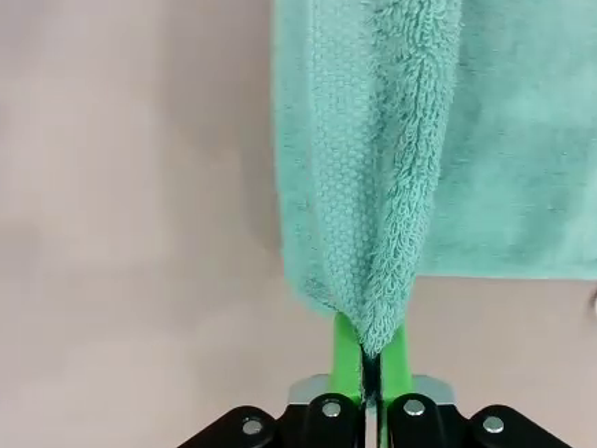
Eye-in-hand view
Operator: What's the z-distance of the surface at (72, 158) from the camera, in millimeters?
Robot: 219 millimeters.
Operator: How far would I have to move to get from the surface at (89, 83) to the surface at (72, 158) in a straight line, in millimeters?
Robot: 37 millimeters.
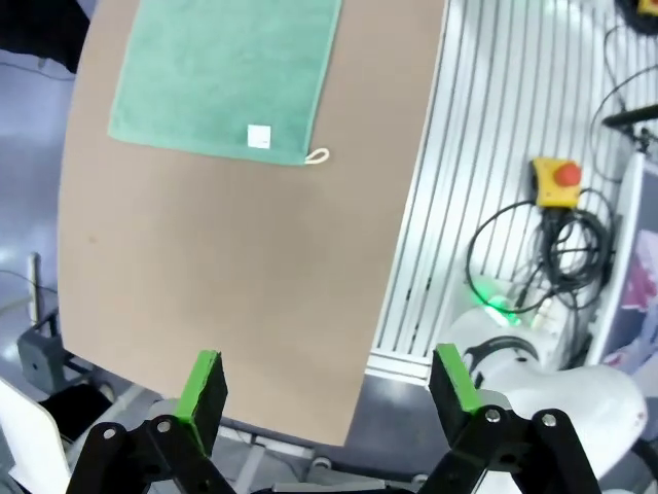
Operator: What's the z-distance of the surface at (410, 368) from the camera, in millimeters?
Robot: 680 millimeters.
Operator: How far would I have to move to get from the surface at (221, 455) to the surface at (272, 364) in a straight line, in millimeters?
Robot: 1543 millimeters.
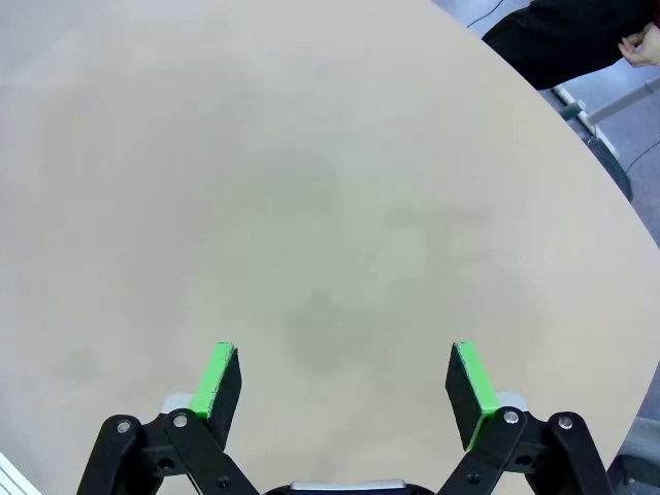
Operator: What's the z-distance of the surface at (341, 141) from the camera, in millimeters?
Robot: 279 millimeters.
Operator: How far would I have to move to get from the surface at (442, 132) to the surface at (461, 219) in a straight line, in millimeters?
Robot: 76 millimeters.
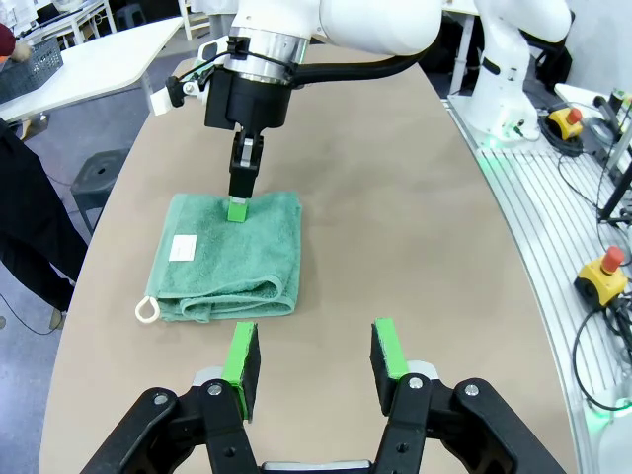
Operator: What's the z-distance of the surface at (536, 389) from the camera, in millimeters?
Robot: 314 millimeters.
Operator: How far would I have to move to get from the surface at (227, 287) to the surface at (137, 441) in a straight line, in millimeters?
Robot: 298 millimeters.
